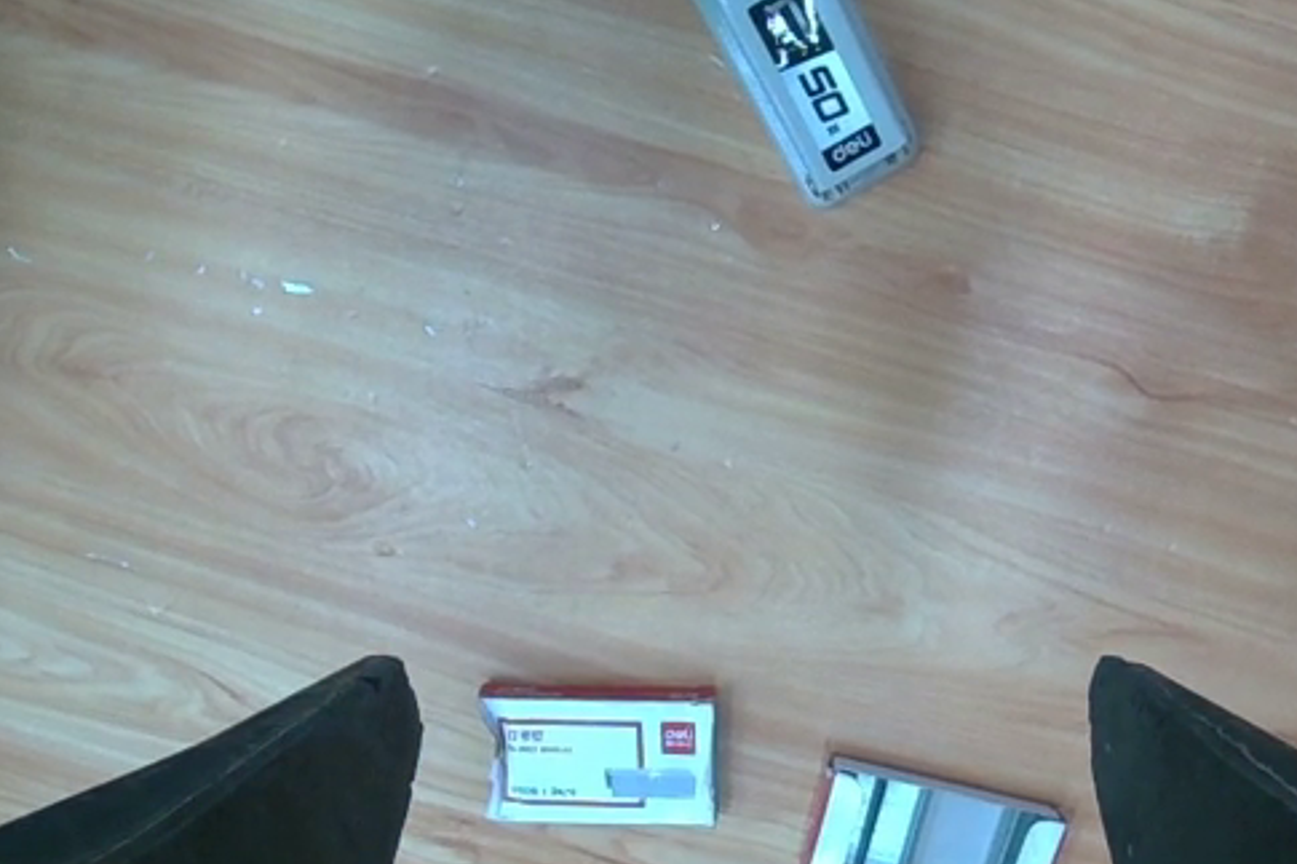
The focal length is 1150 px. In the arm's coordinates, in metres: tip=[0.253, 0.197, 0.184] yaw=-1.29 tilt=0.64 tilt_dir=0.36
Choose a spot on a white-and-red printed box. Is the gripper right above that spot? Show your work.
White-and-red printed box: at (603, 755)
Spot straight below the gripper: (778, 462)
Gap right in the image ≈ -0.050 m
Gap up in the image ≈ -0.083 m
Image right, in the arm's axes = (cos(yaw), sin(yaw)) = (cos(-1.29), sin(-1.29)) = (0.277, -0.961)
Image up, in the arm's axes = (-sin(yaw), cos(yaw)) = (0.961, 0.277)
Move = gap right × image right + gap up × image up = -0.050 × (0.277, -0.961) + (-0.083) × (0.961, 0.277) = (-0.094, 0.025) m
Goal = tip + move = (0.253, 0.197) + (-0.094, 0.025) = (0.159, 0.222) m
Distance to move = √((-0.094)² + 0.025²) = 0.097 m
Lined up (within 0.02 m)? 0.097 ≥ 0.02, so no
